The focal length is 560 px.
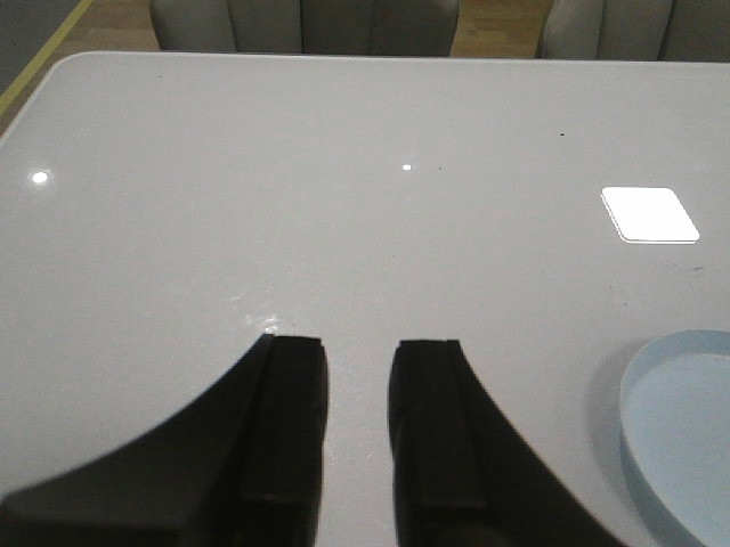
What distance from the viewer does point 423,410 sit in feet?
0.299

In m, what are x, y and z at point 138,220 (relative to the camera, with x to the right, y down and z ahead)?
(-0.218, -0.026, 0.539)

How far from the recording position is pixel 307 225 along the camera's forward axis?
54.1 centimetres

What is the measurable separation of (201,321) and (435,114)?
39.4cm

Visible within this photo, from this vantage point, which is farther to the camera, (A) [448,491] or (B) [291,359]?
(B) [291,359]

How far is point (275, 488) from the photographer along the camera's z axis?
0.075 meters

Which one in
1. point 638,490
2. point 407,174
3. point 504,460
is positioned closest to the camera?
point 504,460

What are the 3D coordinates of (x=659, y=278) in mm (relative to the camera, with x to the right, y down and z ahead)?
(262, 27, 503)

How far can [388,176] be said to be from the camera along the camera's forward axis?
600 mm

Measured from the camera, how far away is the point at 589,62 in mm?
802

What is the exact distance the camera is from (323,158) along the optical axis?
0.619 meters

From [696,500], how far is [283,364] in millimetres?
370

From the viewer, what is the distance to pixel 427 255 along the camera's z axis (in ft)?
1.691

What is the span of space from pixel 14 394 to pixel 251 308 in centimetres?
17.7

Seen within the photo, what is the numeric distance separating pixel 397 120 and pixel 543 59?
27.3cm

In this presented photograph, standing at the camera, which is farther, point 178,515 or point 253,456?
point 253,456

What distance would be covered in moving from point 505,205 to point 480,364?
199mm

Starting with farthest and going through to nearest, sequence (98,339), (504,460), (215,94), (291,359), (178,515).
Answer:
(215,94) > (98,339) > (291,359) > (504,460) > (178,515)

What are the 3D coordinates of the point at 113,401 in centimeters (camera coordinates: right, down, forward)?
(-18.0, 11.0, 40.2)

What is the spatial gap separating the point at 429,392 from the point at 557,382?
36.1cm

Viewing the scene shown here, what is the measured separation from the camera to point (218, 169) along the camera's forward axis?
600mm

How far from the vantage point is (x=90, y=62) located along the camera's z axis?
2.473 ft
